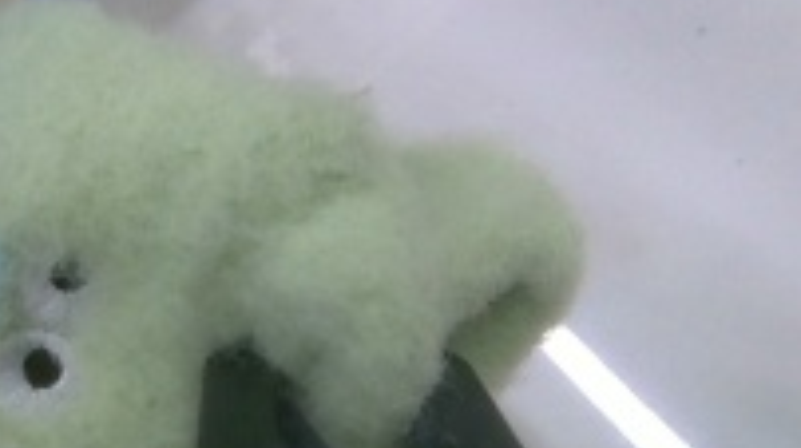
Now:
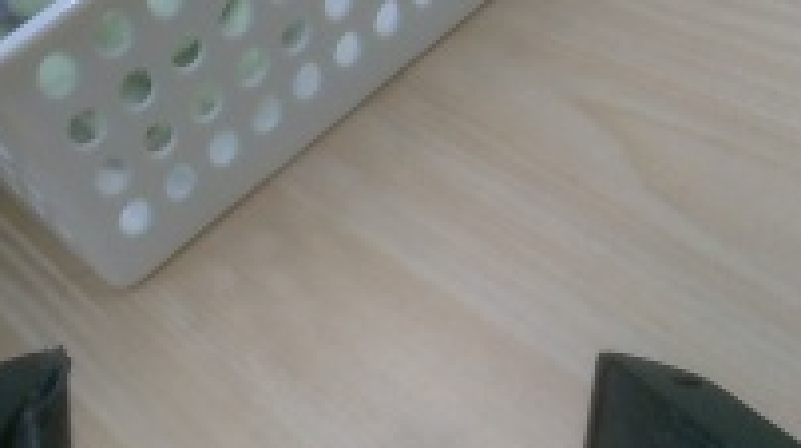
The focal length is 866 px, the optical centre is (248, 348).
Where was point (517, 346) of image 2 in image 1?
out of view
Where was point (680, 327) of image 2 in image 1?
out of view
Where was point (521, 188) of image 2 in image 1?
out of view
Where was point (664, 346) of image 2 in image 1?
out of view
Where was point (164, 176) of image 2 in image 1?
out of view
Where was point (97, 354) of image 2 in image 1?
out of view
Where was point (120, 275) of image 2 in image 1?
out of view
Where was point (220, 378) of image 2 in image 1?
out of view
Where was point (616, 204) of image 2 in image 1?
out of view
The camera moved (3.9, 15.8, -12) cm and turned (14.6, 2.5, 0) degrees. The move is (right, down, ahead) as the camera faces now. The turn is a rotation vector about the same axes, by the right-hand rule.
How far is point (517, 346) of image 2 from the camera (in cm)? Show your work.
Same point in image 1: out of view, so can't triangulate
Depth: about 19.5 cm
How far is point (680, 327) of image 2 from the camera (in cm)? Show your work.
Same point in image 1: out of view, so can't triangulate
Depth: about 18.6 cm
